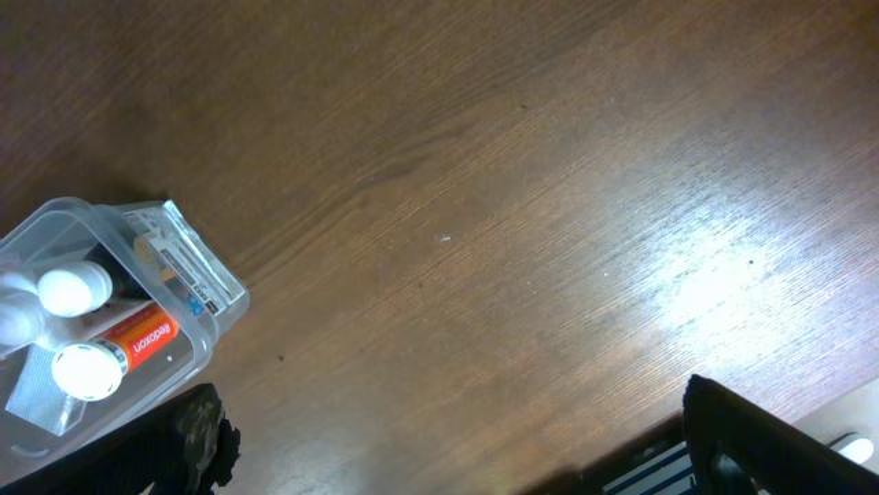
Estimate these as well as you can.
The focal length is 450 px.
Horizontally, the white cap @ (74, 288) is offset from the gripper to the left.
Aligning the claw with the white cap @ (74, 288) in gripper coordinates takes 207 mm to the left and 55 mm down.
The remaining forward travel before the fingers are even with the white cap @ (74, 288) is 146 mm.
